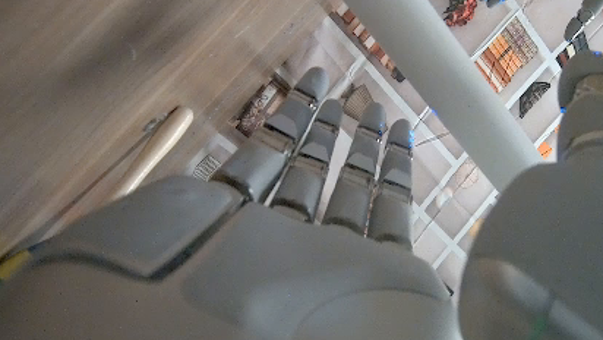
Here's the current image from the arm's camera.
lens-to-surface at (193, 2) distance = 16.8 centimetres
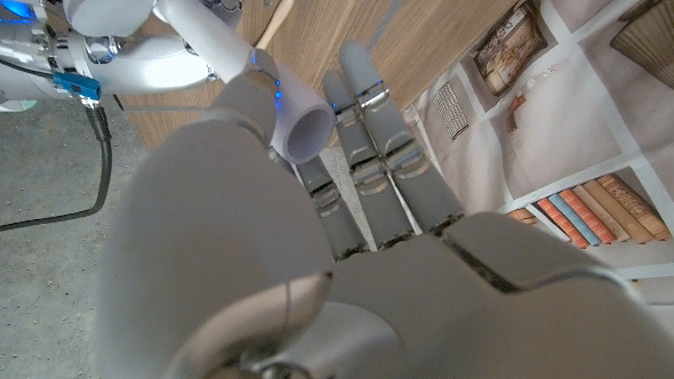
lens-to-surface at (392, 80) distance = 65.7 centimetres
